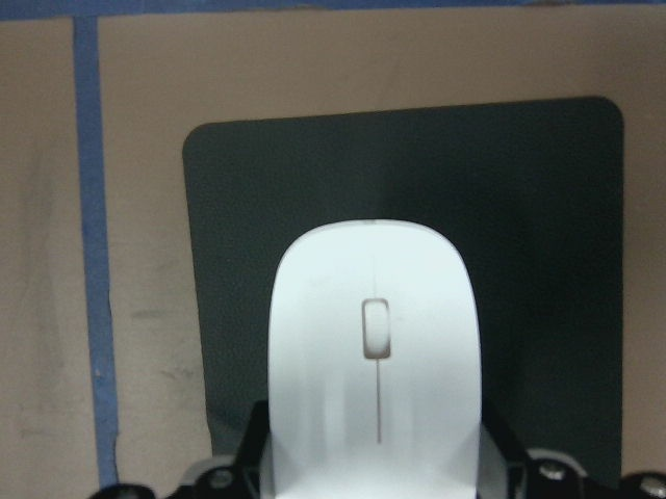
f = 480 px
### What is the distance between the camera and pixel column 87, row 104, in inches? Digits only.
7.3

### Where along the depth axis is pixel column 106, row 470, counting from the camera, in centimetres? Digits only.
20.2

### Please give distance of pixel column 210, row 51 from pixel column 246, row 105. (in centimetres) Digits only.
2.4

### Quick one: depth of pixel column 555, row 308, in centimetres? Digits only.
18.7

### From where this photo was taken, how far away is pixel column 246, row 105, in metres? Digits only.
0.184

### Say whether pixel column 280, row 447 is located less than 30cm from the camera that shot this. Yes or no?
Yes.

